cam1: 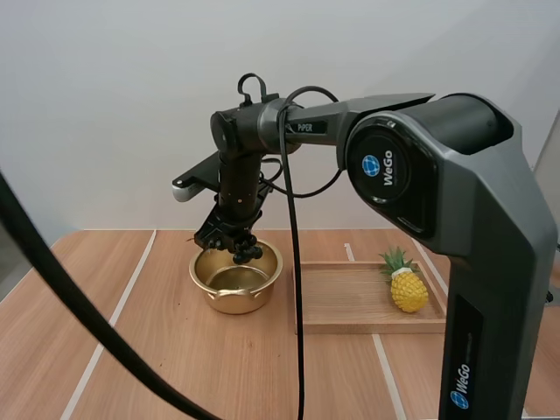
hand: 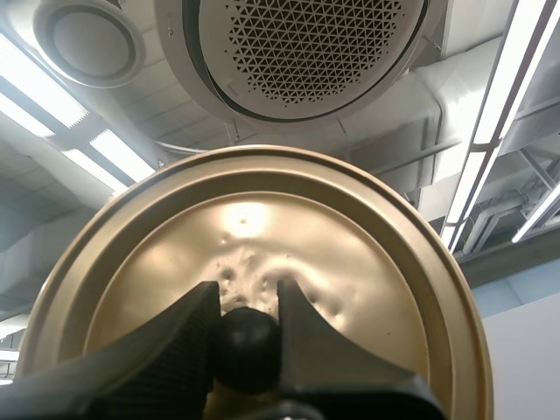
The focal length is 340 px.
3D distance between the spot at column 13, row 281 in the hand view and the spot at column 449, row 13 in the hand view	325 centimetres.
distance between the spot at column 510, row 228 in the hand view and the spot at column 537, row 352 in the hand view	508 centimetres.
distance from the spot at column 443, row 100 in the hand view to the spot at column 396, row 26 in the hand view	88 centimetres.
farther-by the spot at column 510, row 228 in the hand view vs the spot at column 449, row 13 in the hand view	290 centimetres.
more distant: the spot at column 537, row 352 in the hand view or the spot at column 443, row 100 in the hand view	The spot at column 443, row 100 in the hand view.
